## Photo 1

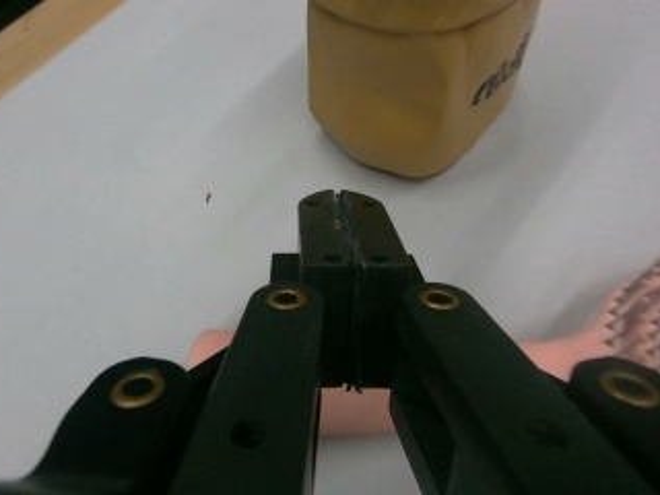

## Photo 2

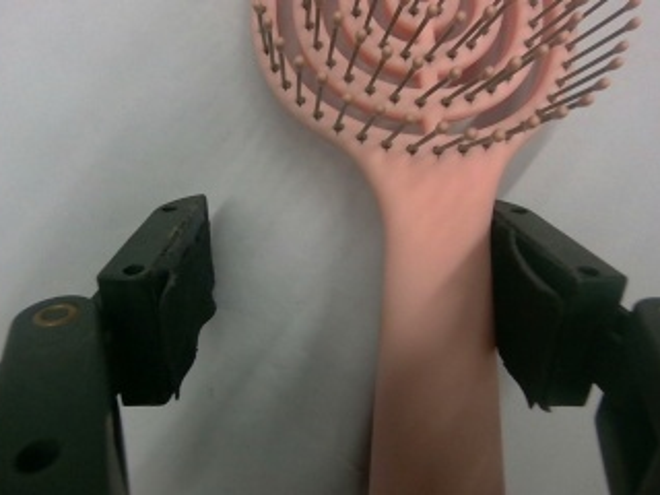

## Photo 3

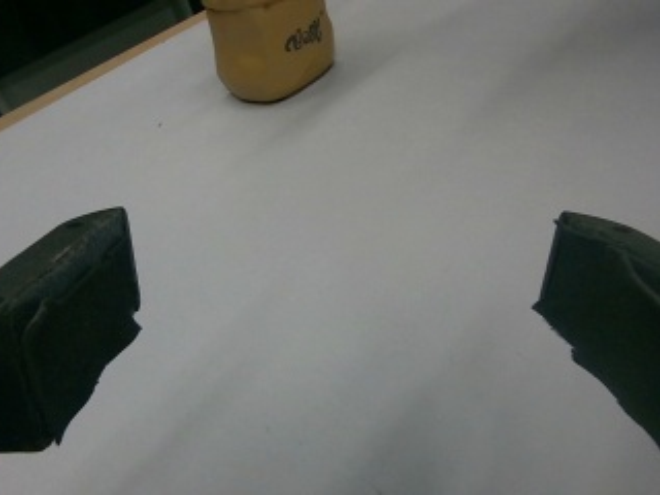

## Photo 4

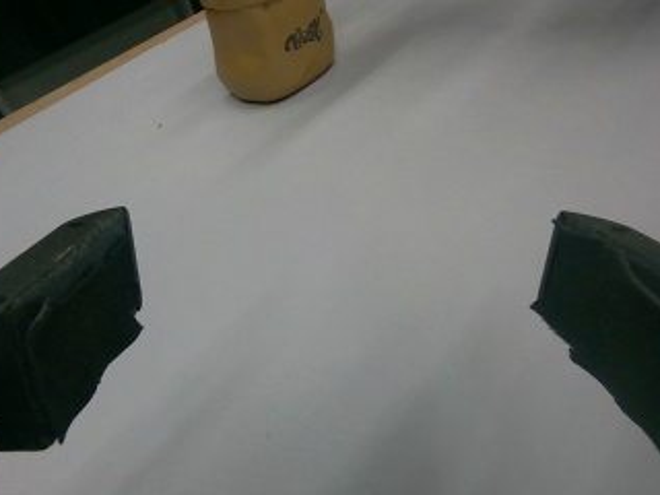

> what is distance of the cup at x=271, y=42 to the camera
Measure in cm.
26.7 centimeters
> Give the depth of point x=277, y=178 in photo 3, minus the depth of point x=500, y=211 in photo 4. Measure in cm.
4.7 centimeters
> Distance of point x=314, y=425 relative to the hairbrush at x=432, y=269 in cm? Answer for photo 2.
4.8 centimeters
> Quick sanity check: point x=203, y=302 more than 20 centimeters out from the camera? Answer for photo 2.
no
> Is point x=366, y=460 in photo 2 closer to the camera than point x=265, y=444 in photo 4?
yes
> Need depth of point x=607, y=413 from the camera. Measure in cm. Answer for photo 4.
12.9 centimeters
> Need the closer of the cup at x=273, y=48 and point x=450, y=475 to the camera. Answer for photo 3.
point x=450, y=475
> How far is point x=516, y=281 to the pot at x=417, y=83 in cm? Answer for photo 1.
7.1 centimeters
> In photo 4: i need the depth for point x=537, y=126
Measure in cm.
22.7 centimeters
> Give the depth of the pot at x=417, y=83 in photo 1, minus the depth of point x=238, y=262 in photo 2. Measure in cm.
2.9 centimeters
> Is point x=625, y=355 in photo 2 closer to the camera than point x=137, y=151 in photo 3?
yes
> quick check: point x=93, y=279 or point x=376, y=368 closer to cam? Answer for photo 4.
point x=93, y=279
